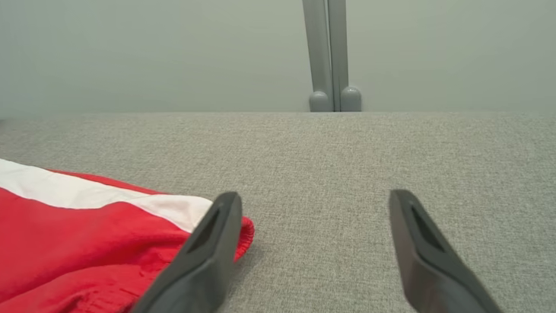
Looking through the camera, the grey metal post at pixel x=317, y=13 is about 62.2 cm away.
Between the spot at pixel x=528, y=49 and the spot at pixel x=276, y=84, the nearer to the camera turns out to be the spot at pixel x=528, y=49.
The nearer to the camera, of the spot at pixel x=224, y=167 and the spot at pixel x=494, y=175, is the spot at pixel x=494, y=175.
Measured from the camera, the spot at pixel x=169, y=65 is 73.7 cm away.
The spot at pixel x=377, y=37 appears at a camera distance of 62.4 cm.
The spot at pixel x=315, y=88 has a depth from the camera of 69.9 cm.
